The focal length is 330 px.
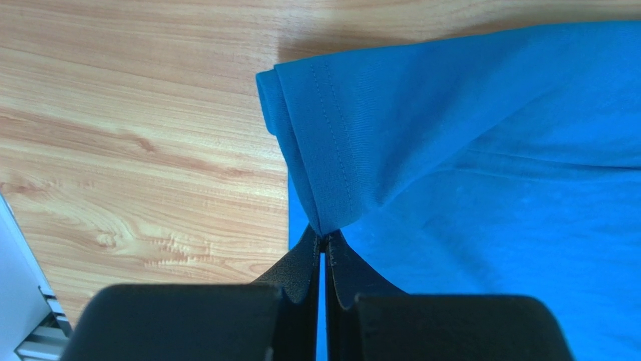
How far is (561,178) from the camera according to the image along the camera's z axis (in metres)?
0.18

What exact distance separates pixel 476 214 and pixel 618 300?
130mm

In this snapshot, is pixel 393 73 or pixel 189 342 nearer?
pixel 189 342

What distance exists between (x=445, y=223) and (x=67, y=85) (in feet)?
0.77

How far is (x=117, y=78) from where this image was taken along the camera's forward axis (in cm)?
17.3

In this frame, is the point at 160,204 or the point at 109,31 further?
the point at 160,204

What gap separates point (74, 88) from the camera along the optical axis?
0.585 ft

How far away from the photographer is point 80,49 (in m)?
0.17

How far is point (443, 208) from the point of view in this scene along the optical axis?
19.8 cm

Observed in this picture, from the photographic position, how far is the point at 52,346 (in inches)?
14.33

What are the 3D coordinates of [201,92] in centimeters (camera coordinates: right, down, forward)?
(-6.6, -4.9, 17.3)

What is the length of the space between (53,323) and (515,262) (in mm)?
487

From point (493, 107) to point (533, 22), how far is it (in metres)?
0.04

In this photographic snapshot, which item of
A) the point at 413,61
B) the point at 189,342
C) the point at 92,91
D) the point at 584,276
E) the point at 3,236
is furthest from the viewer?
the point at 3,236

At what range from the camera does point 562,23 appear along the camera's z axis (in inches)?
5.48

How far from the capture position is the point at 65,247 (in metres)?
0.25

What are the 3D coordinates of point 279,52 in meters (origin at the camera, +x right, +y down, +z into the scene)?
(-0.022, -0.064, 0.158)
